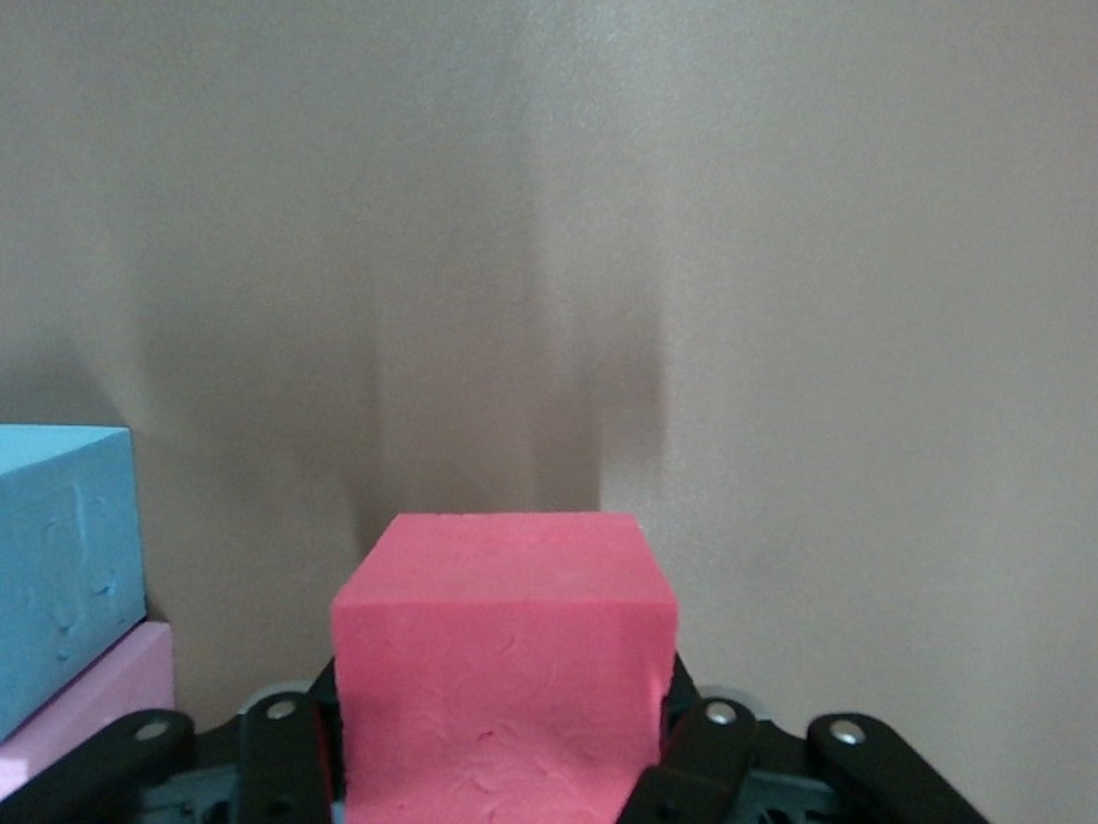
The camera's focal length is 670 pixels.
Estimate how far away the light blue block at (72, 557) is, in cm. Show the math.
True span ~ 6.6 cm
Opposite edges: (72, 426), (72, 677)
Apparent span = 677 - 426 = 251 px
Distance = focal length * true span / apparent span = 670 * 6.6 / 251 = 17.6 cm
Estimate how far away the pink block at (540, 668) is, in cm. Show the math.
True span ~ 5.5 cm
Opposite edges: (337, 668), (671, 668)
Apparent span = 671 - 337 = 334 px
Distance = focal length * true span / apparent span = 670 * 5.5 / 334 = 11.0 cm
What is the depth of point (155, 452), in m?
0.192
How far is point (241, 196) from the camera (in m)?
0.181
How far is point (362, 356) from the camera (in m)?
0.190
